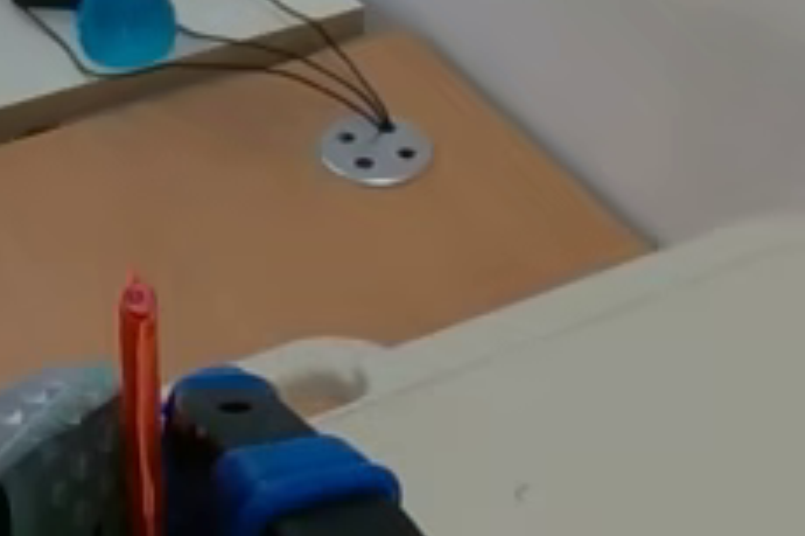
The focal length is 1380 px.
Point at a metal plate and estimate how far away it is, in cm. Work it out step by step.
Position in the image: (362, 152)
Opposite edges: (320, 144), (431, 160)
Size in pixels = √((431 - 320)² + (160 - 144)²) = 112 px
Actual size ≈ 7.5 cm
Depth = focal length × actual size / size in pixels = 1380 × 7.5 / 112 = 92.4 cm
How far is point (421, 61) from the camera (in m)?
0.99
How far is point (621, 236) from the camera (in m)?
0.87
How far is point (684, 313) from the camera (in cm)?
48.4
